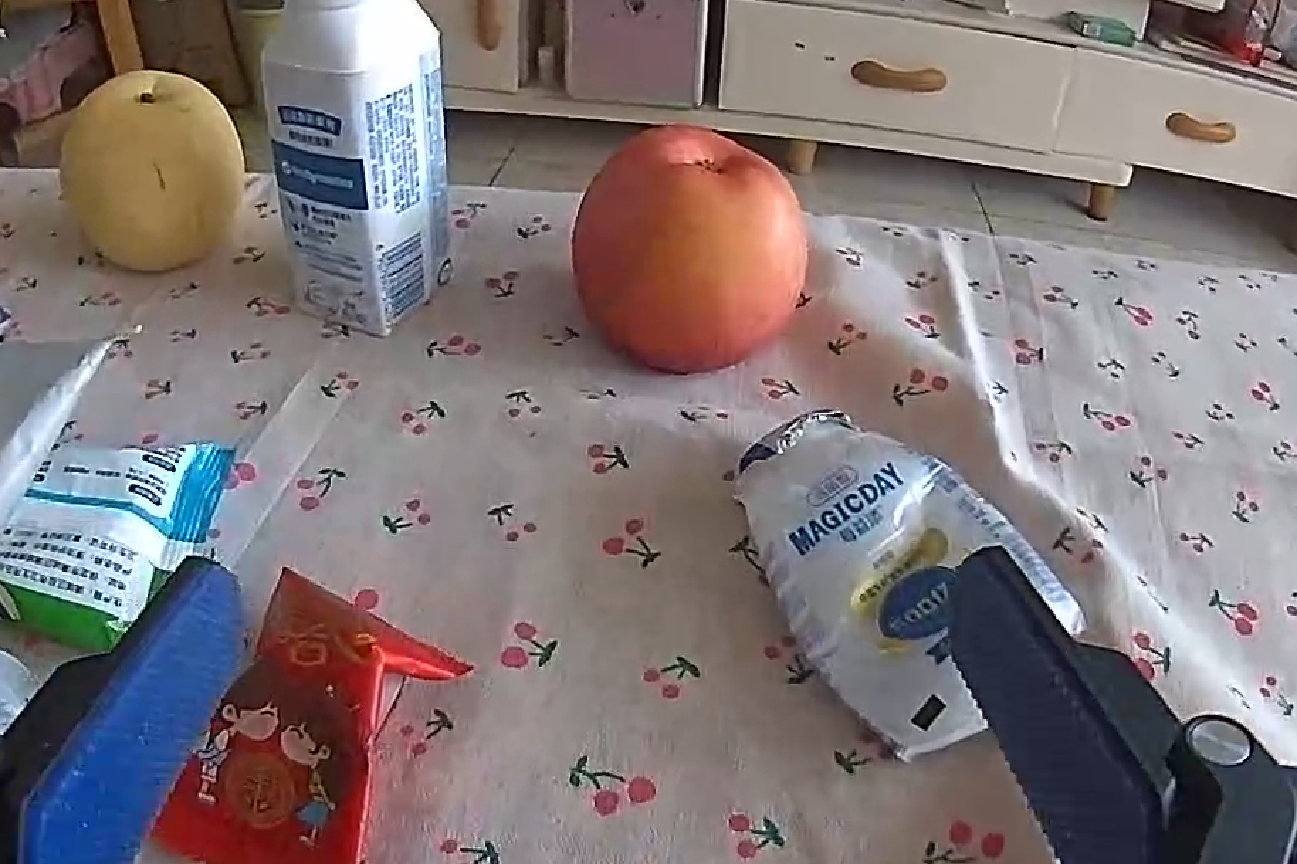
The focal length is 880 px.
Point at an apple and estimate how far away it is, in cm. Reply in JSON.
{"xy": [688, 248], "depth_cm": 26.0}
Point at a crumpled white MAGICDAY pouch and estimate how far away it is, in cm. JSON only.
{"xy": [880, 572], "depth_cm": 19.3}
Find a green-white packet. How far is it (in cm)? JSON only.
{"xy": [100, 544], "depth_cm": 19.1}
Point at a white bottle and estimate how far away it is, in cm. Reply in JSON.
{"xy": [355, 132], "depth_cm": 25.5}
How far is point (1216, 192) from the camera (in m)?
1.369
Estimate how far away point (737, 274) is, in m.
0.261
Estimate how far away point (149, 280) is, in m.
0.326
